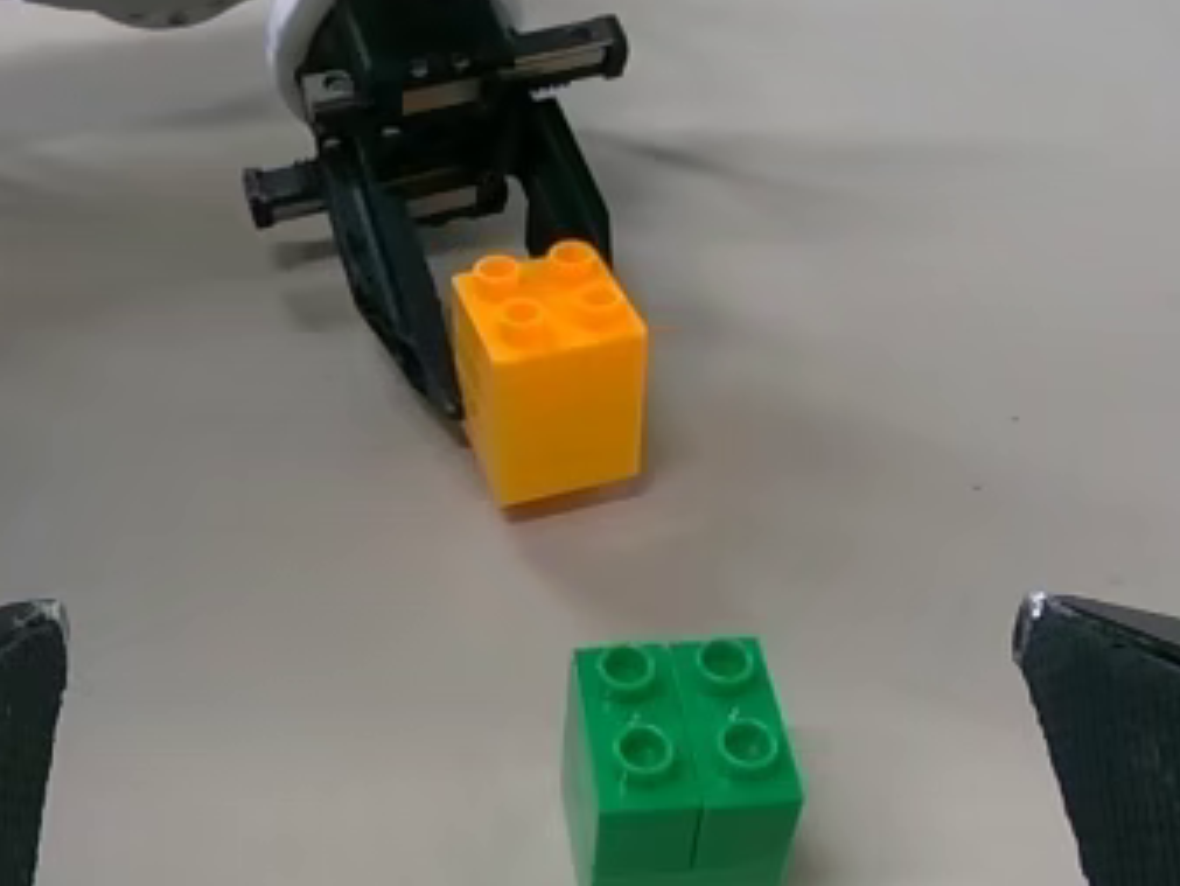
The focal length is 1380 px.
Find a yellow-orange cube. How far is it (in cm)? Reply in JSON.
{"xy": [551, 344], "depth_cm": 27.3}
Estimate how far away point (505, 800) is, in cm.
25.1
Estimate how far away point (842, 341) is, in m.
0.333
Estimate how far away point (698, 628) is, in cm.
27.5
